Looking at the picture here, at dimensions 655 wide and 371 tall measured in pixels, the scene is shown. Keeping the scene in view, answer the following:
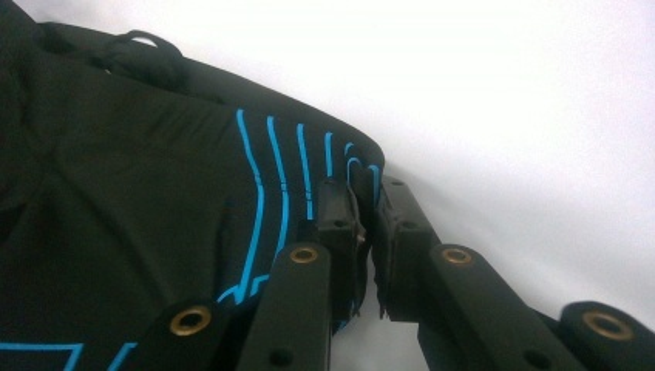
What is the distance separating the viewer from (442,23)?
18.7 cm

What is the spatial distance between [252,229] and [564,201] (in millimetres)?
132

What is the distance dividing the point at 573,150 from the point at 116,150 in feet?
0.750

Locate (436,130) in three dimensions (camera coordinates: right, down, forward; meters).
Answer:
(0.051, -0.025, 0.157)

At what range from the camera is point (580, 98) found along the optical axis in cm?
15.1

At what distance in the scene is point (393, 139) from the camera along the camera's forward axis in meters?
0.159

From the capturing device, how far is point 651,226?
0.121 metres

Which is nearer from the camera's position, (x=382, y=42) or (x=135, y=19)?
(x=382, y=42)

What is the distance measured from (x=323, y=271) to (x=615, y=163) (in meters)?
0.138

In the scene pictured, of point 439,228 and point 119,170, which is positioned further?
point 119,170

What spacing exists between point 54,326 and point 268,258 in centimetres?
9.9

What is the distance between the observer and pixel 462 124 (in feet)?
0.510

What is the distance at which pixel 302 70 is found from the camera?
0.192 metres

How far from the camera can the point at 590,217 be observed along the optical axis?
126 millimetres

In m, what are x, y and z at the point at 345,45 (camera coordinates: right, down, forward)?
(0.011, -0.081, 0.194)

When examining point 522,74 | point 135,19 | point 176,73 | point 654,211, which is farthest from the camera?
point 135,19

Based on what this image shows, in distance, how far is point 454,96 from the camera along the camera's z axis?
16.3cm

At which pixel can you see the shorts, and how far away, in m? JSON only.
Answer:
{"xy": [138, 209], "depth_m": 0.171}
